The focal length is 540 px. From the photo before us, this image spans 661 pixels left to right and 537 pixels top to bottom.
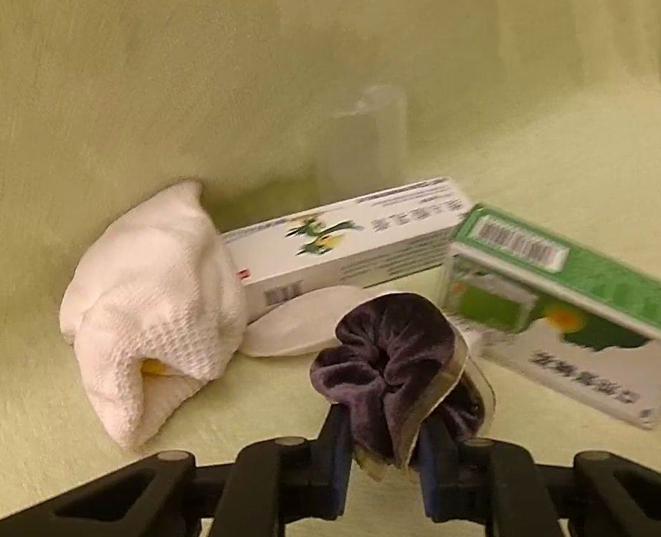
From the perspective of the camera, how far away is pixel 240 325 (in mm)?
207

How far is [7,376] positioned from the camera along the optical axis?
0.214m

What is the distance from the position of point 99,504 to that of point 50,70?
139 mm

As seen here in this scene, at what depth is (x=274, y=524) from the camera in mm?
69

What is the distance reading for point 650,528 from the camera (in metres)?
0.056

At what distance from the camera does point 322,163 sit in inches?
10.13

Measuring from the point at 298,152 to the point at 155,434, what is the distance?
0.461 ft

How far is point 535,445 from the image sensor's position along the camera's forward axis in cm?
18.7

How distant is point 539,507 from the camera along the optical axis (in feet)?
0.222

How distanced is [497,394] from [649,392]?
0.062 metres

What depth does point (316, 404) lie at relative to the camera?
0.669 ft

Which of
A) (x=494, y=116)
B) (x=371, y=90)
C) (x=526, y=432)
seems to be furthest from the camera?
(x=494, y=116)

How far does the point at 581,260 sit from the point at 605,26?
0.261 meters

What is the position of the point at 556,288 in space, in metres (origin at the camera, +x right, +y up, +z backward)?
(0.079, -0.007, -0.176)

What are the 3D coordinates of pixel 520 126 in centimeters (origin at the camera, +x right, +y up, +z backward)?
(12.9, 9.9, -34.1)

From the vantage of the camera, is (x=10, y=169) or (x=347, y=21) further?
(x=347, y=21)

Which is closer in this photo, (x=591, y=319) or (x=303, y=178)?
(x=591, y=319)

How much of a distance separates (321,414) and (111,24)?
0.529 ft

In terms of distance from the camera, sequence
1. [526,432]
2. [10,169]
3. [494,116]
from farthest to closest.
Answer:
[494,116], [526,432], [10,169]

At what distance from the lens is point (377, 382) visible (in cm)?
12.0

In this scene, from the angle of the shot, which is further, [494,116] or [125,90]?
[494,116]

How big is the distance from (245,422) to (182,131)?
117 mm

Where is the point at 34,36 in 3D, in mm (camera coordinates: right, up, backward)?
(-96, 73, -139)
